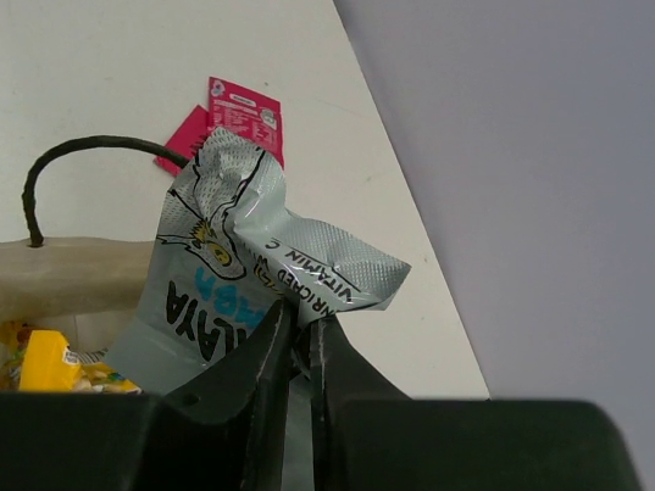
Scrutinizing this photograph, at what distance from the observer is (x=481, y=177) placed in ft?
1.957

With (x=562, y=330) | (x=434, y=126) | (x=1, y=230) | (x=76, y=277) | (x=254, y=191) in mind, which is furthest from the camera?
(x=434, y=126)

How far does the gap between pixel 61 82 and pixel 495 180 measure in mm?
477

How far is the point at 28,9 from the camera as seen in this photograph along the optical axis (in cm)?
43.9

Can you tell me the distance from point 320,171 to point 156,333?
441 mm

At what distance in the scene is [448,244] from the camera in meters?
0.657

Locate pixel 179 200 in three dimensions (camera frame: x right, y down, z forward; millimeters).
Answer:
(-48, -15, 155)

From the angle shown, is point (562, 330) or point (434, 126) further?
point (434, 126)

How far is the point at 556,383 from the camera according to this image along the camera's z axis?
58.3 cm

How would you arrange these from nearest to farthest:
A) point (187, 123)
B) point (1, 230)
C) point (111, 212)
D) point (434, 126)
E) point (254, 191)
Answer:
point (254, 191) < point (1, 230) < point (111, 212) < point (187, 123) < point (434, 126)

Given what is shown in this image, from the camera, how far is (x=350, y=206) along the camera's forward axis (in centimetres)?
60.1

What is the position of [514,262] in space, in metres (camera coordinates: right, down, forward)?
(0.230, 0.021, 0.589)

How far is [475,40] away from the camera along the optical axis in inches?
21.98

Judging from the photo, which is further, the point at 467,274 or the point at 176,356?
the point at 467,274

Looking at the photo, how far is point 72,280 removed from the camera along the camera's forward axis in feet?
0.834

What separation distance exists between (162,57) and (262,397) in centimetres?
50.3

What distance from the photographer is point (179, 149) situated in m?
0.483

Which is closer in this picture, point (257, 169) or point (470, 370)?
point (257, 169)

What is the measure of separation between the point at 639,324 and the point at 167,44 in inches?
22.91

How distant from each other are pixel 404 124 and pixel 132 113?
0.358m

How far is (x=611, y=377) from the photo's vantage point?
53.1cm

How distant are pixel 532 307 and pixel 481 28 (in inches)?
13.18

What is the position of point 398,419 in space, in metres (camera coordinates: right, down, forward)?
(0.006, 0.014, 0.039)
